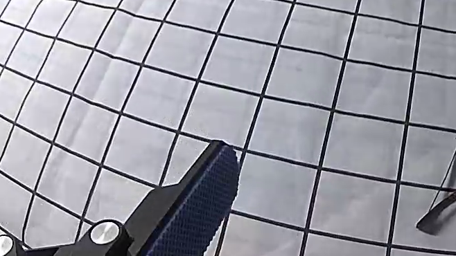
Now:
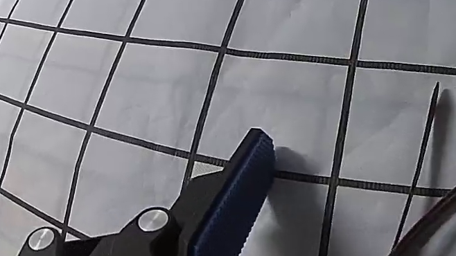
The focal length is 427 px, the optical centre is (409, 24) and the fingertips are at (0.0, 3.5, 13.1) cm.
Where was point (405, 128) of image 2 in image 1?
[434, 158]
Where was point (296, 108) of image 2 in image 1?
[375, 144]
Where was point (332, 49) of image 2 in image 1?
[395, 115]
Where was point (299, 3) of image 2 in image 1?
[375, 86]
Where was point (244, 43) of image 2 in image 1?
[347, 107]
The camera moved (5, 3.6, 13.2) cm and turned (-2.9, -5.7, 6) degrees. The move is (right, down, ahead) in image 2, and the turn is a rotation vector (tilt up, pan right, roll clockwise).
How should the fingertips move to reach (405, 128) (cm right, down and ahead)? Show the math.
Same point in image 1: (434, 158)
Lens distortion: small
Corrected for the turn = (434, 158) rotated by (2.9, 5.7, -6) degrees = (489, 131)
Shift in x = 489 - 405 = 84 px
Pixels from centre = 489 - 409 = 80 px
Depth = (focal length · move right - pixels from centre · move ahead) / shift = (427 · 5 - 80 · 13.2) / 84 = (2135 - 1056) / 84 = 1079 / 84 = 12.8 cm
Right of the camera = (x - centre x) · depth / focal length = (405 - 409) · 12.8 / 427 = -0.1 cm
Down from the camera = (y - centre y) · depth / focal length = (128 - 24) · 12.8 / 427 = 3.1 cm
From the fingertips = (right, down, depth) - fingertips = (-0.1, 3.1, 12.8) - (0.0, 3.5, 13.1) = (-0.1, -0.4, -0.3) cm
If I closed now, would that point be between the fingertips? yes
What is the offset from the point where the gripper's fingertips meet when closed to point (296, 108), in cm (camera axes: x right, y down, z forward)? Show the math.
Same point in image 1: (375, 144)
Lens distortion: small
Corrected for the turn = (375, 144) rotated by (2.9, 5.7, -6) degrees = (429, 121)
Shift in x = 429 - 296 = 133 px
Pixels from centre = 429 - 409 = 20 px
Depth = (focal length · move right - pixels from centre · move ahead) / shift = (427 · 5 - 20 · 13.2) / 133 = (2135 - 264) / 133 = 1871 / 133 = 14.1 cm
Right of the camera ≈ -3.9 cm
Down from the camera ≈ 2.9 cm
From the fingertips = (right, down, depth) - fingertips = (-3.9, 2.9, 14.1) - (0.0, 3.5, 13.1) = (-3.9, -0.6, 1.0) cm
If I closed now, would that point be between the fingertips? maybe
